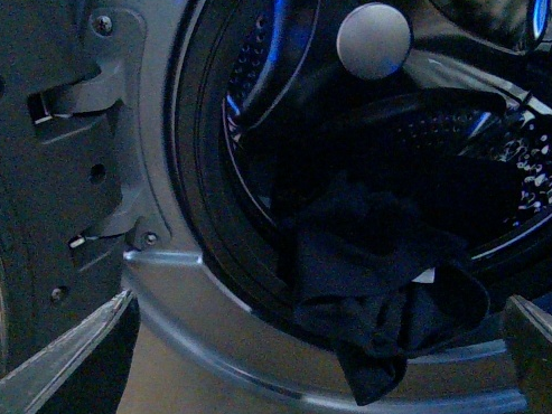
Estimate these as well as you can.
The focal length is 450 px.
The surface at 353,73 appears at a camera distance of 681 mm.
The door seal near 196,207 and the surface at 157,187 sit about 31 mm from each other.
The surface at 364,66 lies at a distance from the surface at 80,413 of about 674 mm.
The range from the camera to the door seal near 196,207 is 322 mm.
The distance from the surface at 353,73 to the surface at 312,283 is 420 mm.
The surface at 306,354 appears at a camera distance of 395 mm.
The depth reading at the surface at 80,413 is 74 mm.
